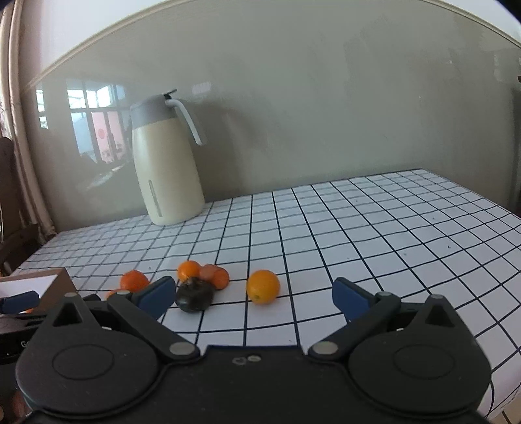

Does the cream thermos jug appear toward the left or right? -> left
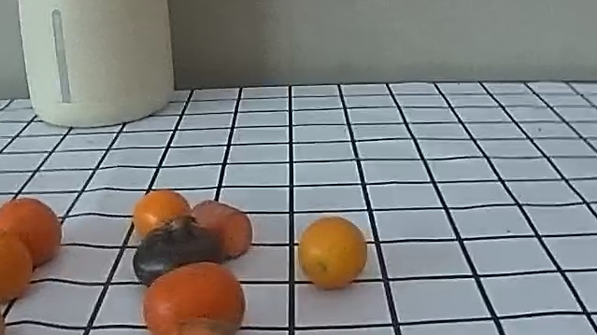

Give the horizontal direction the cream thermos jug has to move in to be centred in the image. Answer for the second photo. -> right
